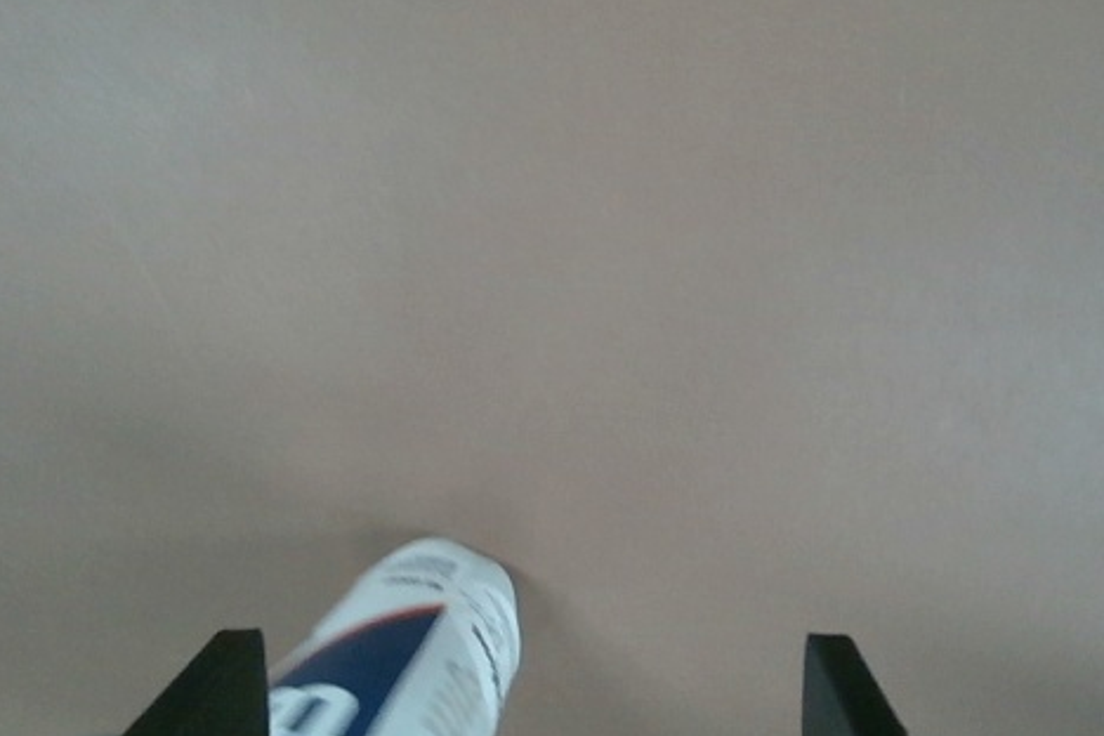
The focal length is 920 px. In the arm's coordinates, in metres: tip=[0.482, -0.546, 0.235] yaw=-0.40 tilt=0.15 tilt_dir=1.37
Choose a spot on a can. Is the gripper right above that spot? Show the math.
Can: at (388, 697)
Going straight down, the gripper lands at: (587, 511)
Gap right in the picture ≈ -0.052 m
Gap up in the picture ≈ -0.033 m
Picture right, in the arm's axes = (cos(yaw), sin(yaw)) = (cos(-0.40), sin(-0.40)) = (0.921, -0.389)
Picture up, in the arm's axes = (-sin(yaw), cos(yaw)) = (0.389, 0.921)
Move = gap right × picture right + gap up × picture up = -0.052 × (0.921, -0.389) + (-0.033) × (0.389, 0.921) = (-0.061, -0.010) m
New position = tip + move = (0.482, -0.546) + (-0.061, -0.010) = (0.421, -0.556) m
Distance to move = √((-0.061)² + (-0.010)²) = 0.062 m
Lined up (within 0.02 m)? 0.062 ≥ 0.02, so no
